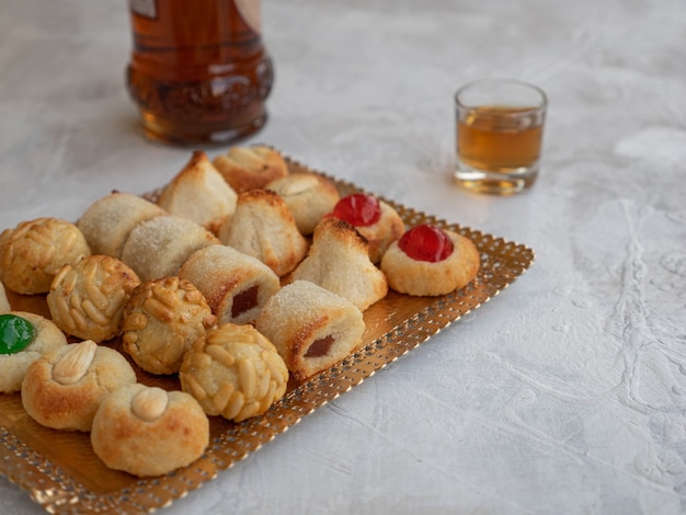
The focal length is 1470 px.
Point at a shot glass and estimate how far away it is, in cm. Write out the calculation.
Location: (499, 135)
Endpoints: (493, 193), (504, 79)
Span in pixels = sqrt((504 - 493)^2 + (193 - 79)^2) = 115 px
Actual span: about 5.3 cm
Depth = focal length * actual span / span in pixels = 1470 * 5.3 / 115 = 67.7 cm
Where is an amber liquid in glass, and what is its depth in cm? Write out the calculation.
Location: (499, 138)
Endpoints: (457, 138), (540, 138)
Span in pixels = 540 - 457 = 83 px
Actual span: about 3.8 cm
Depth = focal length * actual span / span in pixels = 1470 * 3.8 / 83 = 67.3 cm
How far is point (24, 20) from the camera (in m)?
0.908
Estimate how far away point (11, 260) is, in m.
0.585
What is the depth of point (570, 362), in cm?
56.1
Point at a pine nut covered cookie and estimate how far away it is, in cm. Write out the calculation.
Location: (235, 373)
Endpoints: (181, 367), (287, 378)
Span in pixels = sqrt((287 - 181)^2 + (378 - 367)^2) = 107 px
Actual span: about 3.7 cm
Depth = focal length * actual span / span in pixels = 1470 * 3.7 / 107 = 50.8 cm
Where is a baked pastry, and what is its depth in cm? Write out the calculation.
Location: (149, 430)
Endpoints: (91, 431), (208, 430)
Span in pixels = sqrt((208 - 91)^2 + (431 - 430)^2) = 117 px
Actual span: about 3.9 cm
Depth = focal length * actual span / span in pixels = 1470 * 3.9 / 117 = 49.0 cm
